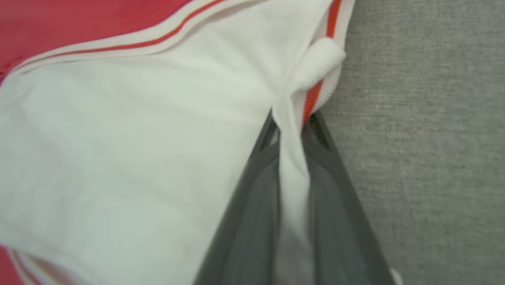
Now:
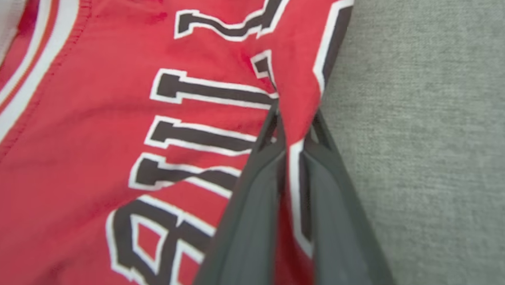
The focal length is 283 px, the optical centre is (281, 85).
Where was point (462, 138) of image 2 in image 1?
[386, 146]
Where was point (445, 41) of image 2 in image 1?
[377, 42]
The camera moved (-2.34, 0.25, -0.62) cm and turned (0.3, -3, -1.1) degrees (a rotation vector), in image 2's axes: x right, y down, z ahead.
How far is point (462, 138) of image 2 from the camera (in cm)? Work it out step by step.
In image 1: (386, 146)
Lens distortion: small
Corrected for the turn = (386, 146) rotated by (-0.3, 3, 1.1) degrees = (402, 151)
Parallax in x = 402 - 462 = -60 px
Pixels from centre = 402 - 281 = 121 px
Depth = (focal length · move right - pixels from centre · move ahead) / parallax = (283 · (-2.34) - 121 · (-0.62)) / (-60) = (-662.22 - (-75.02)) / (-60) = -587.2 / (-60) = 9.8 cm
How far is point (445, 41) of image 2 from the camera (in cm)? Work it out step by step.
In image 1: (377, 42)
Lens distortion: small
Corrected for the turn = (377, 42) rotated by (-0.3, 3, 1.1) degrees = (395, 45)
Parallax in x = 395 - 445 = -50 px
Pixels from centre = 395 - 281 = 114 px
Depth = (focal length · move right - pixels from centre · move ahead) / parallax = (283 · (-2.34) - 114 · (-0.62)) / (-50) = (-662.22 - (-70.68)) / (-50) = -591.54 / (-50) = 11.8 cm
